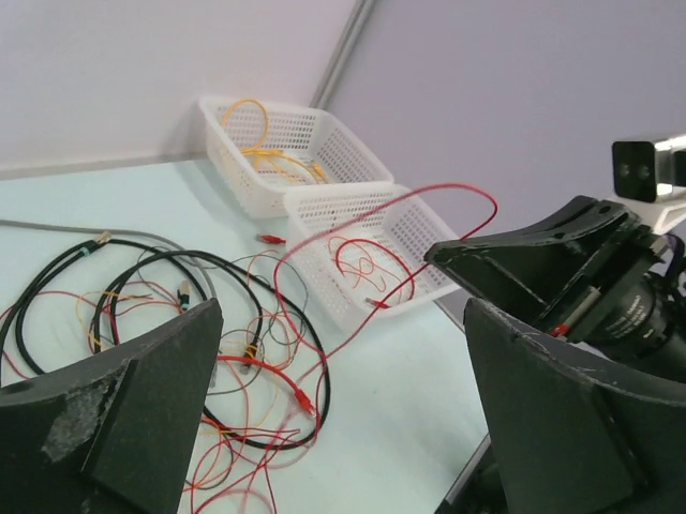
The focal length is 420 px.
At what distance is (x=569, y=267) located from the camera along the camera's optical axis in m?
0.266

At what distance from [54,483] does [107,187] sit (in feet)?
2.247

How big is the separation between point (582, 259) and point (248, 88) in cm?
71.1

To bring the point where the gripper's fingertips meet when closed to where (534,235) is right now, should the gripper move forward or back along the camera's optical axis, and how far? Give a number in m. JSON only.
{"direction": "forward", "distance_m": 0.127}

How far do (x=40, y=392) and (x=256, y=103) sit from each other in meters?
0.828

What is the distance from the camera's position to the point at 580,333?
25.7 centimetres

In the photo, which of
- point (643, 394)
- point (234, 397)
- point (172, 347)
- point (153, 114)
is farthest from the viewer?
point (153, 114)

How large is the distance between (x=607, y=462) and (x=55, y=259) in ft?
2.019

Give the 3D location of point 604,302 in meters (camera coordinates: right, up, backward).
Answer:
(0.157, -0.026, -0.253)

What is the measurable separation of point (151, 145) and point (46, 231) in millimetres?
257

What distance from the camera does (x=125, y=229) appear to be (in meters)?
0.612

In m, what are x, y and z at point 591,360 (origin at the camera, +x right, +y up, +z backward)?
(0.053, -0.022, -0.090)

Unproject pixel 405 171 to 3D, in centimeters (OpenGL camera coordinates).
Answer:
(12.5, 18.7, -88.8)

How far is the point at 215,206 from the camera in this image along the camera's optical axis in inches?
28.85

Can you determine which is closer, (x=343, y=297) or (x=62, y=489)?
(x=62, y=489)

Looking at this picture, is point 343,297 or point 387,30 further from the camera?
point 387,30

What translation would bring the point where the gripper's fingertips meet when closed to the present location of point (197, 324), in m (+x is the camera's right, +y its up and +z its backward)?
(-0.043, -0.002, 0.024)

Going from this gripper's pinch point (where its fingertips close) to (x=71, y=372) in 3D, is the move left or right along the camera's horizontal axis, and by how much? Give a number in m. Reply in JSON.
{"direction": "left", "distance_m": 0.055}

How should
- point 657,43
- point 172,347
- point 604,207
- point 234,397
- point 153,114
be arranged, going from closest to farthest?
point 172,347 → point 604,207 → point 234,397 → point 657,43 → point 153,114

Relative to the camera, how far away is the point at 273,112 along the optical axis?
2.826ft

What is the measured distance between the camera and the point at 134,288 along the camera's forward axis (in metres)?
0.553

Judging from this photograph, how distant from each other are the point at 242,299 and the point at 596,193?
1.929 ft

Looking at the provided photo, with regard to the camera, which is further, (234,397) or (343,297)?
(343,297)

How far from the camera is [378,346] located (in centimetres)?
68.6

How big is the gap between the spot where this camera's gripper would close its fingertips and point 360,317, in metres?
0.457

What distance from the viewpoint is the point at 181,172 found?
0.750 meters

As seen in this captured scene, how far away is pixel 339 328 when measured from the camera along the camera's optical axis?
673mm
